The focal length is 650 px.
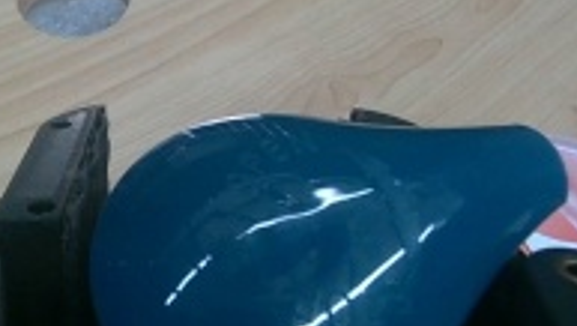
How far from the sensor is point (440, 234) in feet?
0.262

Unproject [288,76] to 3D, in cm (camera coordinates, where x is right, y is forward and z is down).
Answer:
(-0.1, 27.2, -3.6)

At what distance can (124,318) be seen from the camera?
7.2cm

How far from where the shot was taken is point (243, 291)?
0.072 meters

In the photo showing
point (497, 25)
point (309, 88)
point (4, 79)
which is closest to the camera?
point (4, 79)

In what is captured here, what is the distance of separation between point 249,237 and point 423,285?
0.020 m

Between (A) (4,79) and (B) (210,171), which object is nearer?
(B) (210,171)

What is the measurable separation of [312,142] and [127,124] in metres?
0.174

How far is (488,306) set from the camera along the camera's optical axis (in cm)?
8.7

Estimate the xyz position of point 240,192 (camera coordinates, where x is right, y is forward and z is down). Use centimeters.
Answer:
(-0.6, 7.8, 0.4)

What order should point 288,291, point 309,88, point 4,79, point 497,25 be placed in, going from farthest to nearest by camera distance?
point 497,25
point 309,88
point 4,79
point 288,291

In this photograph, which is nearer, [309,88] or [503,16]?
[309,88]

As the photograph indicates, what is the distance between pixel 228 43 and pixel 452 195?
206 millimetres

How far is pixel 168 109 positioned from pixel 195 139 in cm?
17.3

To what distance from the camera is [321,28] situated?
11.42 inches

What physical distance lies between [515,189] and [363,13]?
22.5 cm

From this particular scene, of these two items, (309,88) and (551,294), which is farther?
(309,88)

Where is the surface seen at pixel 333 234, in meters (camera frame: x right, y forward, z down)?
(0.005, 0.076, 0.008)

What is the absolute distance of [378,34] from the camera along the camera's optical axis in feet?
0.966

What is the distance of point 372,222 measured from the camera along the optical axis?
78 millimetres

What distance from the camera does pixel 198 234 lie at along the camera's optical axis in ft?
0.244

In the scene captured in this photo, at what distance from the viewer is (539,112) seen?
286 millimetres

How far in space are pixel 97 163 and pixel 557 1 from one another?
283mm
